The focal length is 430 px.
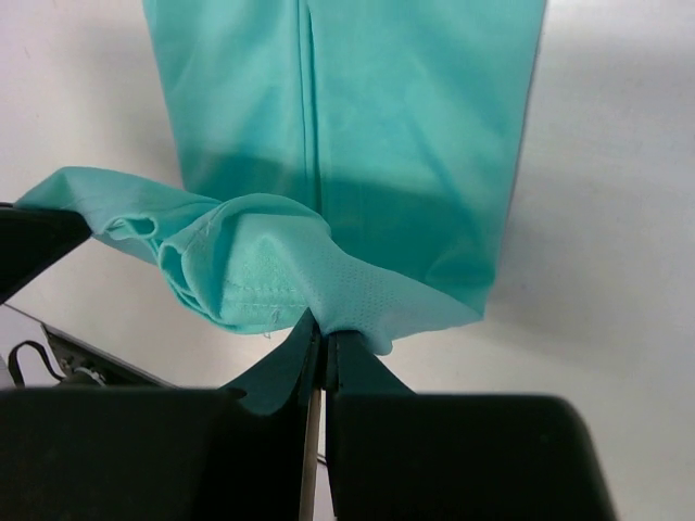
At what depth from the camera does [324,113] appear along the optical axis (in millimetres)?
240

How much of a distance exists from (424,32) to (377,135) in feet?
0.180

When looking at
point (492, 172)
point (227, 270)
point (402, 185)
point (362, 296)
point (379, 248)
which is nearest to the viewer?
point (362, 296)

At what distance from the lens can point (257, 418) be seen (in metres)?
0.043

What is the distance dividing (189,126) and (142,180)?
0.109 m

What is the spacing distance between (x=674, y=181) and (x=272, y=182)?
21.4 centimetres

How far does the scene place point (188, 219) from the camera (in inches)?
7.10

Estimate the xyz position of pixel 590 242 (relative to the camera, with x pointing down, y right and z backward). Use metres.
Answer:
(-0.012, 0.121, -0.211)

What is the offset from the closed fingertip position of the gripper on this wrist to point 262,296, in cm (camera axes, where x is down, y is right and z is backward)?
(-0.6, -2.5, -0.7)

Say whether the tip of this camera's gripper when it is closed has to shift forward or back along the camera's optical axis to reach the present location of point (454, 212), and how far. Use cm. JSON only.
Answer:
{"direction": "forward", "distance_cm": 8.2}

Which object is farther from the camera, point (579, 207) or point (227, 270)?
point (579, 207)

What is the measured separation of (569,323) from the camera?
236mm

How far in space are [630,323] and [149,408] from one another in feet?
0.820

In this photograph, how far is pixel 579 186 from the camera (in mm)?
200

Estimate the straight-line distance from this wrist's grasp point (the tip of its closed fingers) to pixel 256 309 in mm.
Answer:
29

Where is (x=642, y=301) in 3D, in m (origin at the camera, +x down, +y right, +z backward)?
(0.017, 0.149, -0.212)

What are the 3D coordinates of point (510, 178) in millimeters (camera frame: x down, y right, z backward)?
(-44, 82, -212)

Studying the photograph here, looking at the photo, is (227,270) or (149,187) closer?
(227,270)

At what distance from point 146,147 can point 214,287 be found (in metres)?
0.213

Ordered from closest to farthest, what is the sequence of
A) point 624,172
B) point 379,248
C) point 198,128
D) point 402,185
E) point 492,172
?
1. point 624,172
2. point 492,172
3. point 402,185
4. point 379,248
5. point 198,128

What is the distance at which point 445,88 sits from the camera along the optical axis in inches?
8.06

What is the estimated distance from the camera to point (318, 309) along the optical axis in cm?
12.4

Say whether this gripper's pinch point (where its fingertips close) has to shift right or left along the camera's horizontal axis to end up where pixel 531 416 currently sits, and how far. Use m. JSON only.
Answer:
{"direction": "right", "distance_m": 0.021}

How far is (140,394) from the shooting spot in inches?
1.32

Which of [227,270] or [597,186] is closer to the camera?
[227,270]

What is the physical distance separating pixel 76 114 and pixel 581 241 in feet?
1.231

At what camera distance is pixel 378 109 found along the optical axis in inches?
8.84
